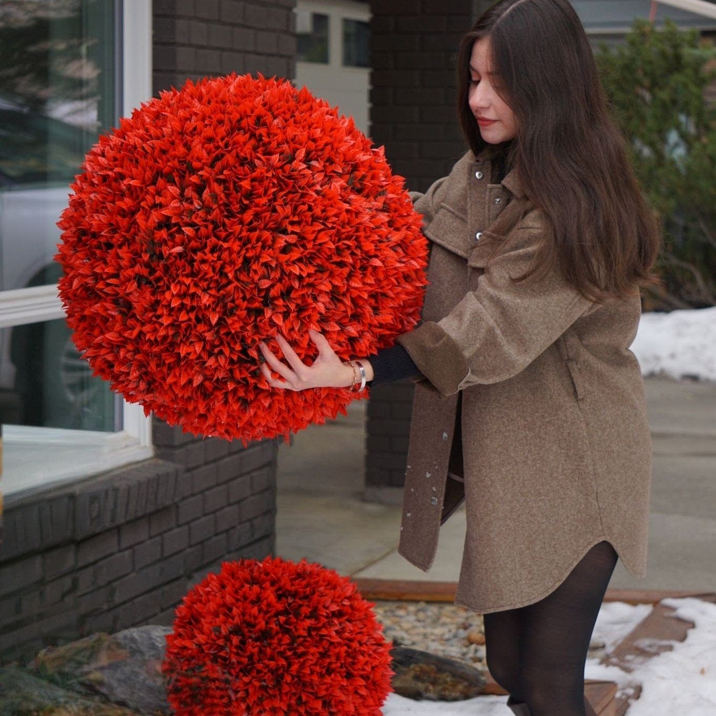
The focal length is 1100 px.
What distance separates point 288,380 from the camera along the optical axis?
1.98 metres

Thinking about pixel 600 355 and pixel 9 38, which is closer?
pixel 600 355

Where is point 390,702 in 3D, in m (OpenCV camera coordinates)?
(0.11, 1.12, 3.57)

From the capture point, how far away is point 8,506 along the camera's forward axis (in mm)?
3346

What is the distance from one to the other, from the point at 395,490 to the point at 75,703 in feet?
11.7

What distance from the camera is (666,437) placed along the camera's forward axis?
8008mm

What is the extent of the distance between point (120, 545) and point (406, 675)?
1.07 metres

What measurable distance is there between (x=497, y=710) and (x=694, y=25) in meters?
11.4

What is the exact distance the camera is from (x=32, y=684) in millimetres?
2838

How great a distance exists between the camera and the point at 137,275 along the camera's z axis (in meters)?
1.97

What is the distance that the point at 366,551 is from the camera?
540 cm

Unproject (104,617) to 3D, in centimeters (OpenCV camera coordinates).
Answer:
(-87, 89, 376)

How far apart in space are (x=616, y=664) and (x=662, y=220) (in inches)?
331

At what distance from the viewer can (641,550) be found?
8.20 feet

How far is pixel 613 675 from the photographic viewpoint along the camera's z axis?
3.81 meters

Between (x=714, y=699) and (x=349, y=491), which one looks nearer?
(x=714, y=699)

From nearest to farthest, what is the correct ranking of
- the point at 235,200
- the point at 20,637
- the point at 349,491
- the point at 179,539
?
1. the point at 235,200
2. the point at 20,637
3. the point at 179,539
4. the point at 349,491

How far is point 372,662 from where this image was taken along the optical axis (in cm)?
256

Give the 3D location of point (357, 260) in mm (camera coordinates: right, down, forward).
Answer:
(-1, -179, 2016)

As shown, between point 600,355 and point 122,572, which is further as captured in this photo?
point 122,572

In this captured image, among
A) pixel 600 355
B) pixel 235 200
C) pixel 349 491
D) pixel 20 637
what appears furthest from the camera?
pixel 349 491

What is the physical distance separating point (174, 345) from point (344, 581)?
0.99 m

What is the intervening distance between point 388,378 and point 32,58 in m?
2.00
